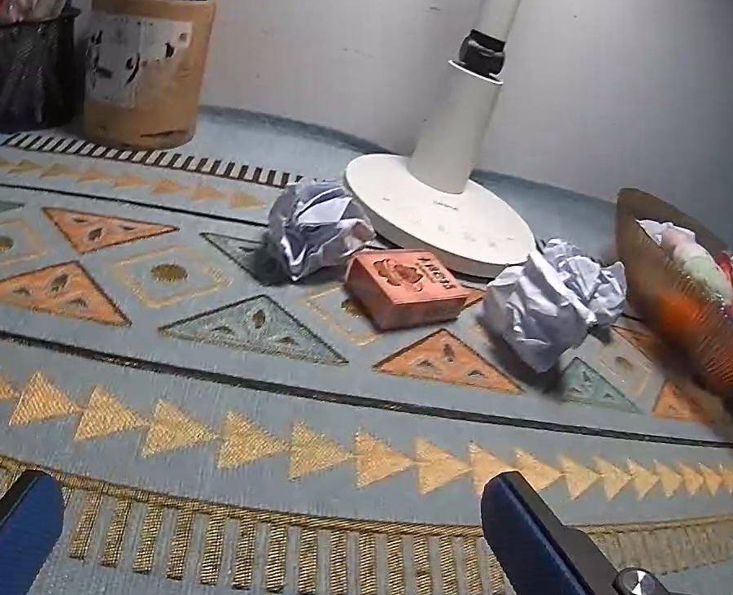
Operator: What depth does the camera see the patterned mat near (194, 374) at in centimeters?
Robot: 19.6 centimeters
Operator: How far away from the viewer does point (656, 84) sit in centimeters?
Robot: 43.0 centimeters
Operator: How far is point (662, 327) from me, looking through this camera in centimeters?
Robot: 34.1 centimeters
Operator: Is the distance from the camera to point (539, 32) greater than the distance to point (0, 518)?
Robot: Yep
Operator: Please tell me whether point (499, 248) or point (576, 149) is farther from the camera.
Robot: Point (576, 149)
